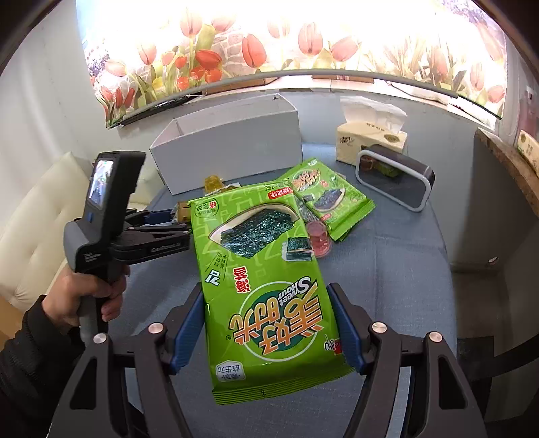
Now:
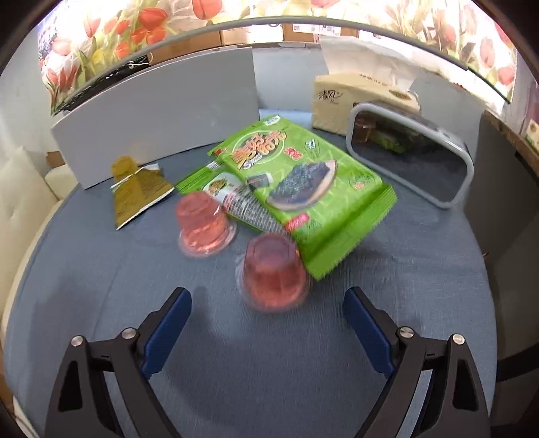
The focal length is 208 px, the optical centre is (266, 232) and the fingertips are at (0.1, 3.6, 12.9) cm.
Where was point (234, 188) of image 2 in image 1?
[295, 201]
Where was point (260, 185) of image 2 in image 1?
[309, 200]
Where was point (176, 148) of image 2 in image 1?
[247, 170]
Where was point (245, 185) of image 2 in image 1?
[300, 199]
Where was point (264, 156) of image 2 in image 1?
[310, 184]
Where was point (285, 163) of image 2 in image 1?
[320, 189]
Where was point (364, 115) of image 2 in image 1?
[366, 156]
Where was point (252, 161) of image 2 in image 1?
[304, 187]
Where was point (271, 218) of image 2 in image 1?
[314, 216]
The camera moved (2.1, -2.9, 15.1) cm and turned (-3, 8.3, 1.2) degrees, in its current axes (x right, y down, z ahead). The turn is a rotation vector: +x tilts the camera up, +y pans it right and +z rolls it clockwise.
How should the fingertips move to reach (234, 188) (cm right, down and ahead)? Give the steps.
Match in image 1: (295, 201)
Lens distortion: small
Without the rotation = (295, 201) rotated by (3, -8.3, -1.2) degrees = (264, 190)
Shift in x = 264 - 234 = 30 px
Pixels from centre = 264 - 266 = -2 px
Depth = (focal length × move right - pixels from centre × move ahead) / shift = (208 × 2.1 - (-2) × 15.1) / 30 = (436.8 - (-30.2)) / 30 = 467 / 30 = 15.6 cm
Right of the camera = (x - centre x) × depth / focal length = (234 - 266) × 15.6 / 208 = -2.4 cm
Down from the camera = (y - centre y) × depth / focal length = (188 - 232) × 15.6 / 208 = -3.3 cm
Offset = (right, down, depth) - fingertips = (-2.4, -3.3, 15.6) - (0.1, 3.6, 12.9) = (-2.5, -6.9, 2.7) cm
Would the fingertips close on that exact spot? no
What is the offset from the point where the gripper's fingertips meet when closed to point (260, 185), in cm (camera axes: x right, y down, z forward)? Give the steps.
Match in image 1: (309, 200)
Lens distortion: small
Without the rotation = (309, 200) rotated by (3, -8.3, -1.2) degrees = (278, 189)
Shift in x = 278 - 260 = 18 px
Pixels from centre = 278 - 266 = 12 px
Depth = (focal length × move right - pixels from centre × move ahead) / shift = (208 × 2.1 - 12 × 15.1) / 18 = (436.8 - 181.2) / 18 = 255.6 / 18 = 14.2 cm
Right of the camera = (x - centre x) × depth / focal length = (260 - 266) × 14.2 / 208 = -0.4 cm
Down from the camera = (y - centre y) × depth / focal length = (185 - 232) × 14.2 / 208 = -3.2 cm
Offset = (right, down, depth) - fingertips = (-0.4, -3.2, 14.2) - (0.1, 3.6, 12.9) = (-0.5, -6.8, 1.3) cm
Would the fingertips close on that exact spot? no
